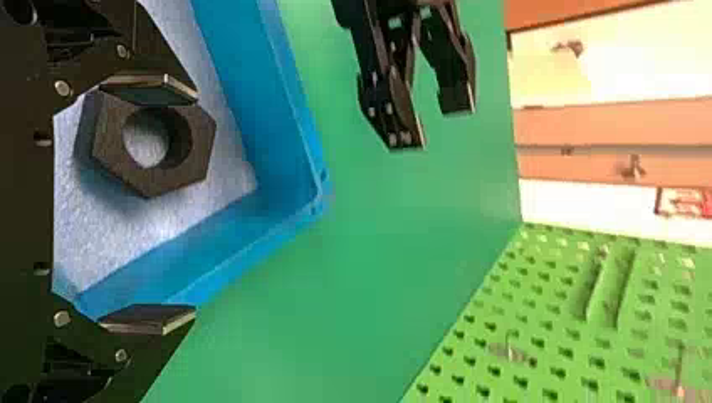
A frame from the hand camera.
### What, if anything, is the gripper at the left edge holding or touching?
Possibly touching the hexagonal nut

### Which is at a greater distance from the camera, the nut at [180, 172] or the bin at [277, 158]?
The bin

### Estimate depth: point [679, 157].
About 1.35 metres

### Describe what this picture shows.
A dark hexagonal nut sits in a blue bin on a green surface, with black gripper parts at the left and top and a bright green perforated panel at the lower right.

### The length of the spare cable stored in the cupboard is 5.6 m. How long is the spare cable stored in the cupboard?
The spare cable is 5.6 m long.

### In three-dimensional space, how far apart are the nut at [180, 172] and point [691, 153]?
About 1.76 metres

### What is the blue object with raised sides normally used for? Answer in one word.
Storage

